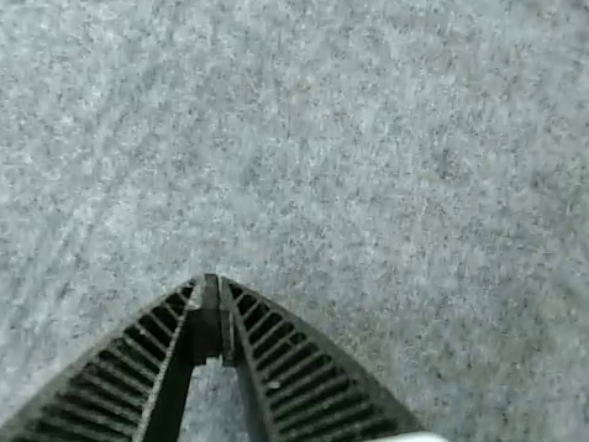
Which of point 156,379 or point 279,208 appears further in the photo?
point 279,208

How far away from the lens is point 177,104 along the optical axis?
154 millimetres

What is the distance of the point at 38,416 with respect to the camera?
3.27 inches

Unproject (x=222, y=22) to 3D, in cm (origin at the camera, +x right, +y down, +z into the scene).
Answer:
(-2.1, -5.8, 16.0)

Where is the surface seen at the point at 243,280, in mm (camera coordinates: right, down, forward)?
(-13, 16, 146)

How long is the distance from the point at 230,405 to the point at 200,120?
0.08 m

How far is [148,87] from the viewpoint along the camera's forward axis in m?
0.15

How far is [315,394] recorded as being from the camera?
0.09 m

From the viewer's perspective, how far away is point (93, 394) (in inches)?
3.64

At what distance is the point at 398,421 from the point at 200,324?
46 millimetres

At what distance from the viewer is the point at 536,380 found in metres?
0.15

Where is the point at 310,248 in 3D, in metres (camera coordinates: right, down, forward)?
(0.004, 0.007, 0.151)

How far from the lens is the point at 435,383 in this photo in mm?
148

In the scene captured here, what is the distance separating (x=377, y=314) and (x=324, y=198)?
1.31 inches

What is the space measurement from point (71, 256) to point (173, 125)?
45 millimetres

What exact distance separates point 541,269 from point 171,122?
107 millimetres

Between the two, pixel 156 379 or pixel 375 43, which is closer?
pixel 156 379

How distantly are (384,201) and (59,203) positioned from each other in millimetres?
88

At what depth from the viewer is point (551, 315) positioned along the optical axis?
15.5cm

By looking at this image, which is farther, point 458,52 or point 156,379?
point 458,52

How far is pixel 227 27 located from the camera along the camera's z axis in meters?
0.16
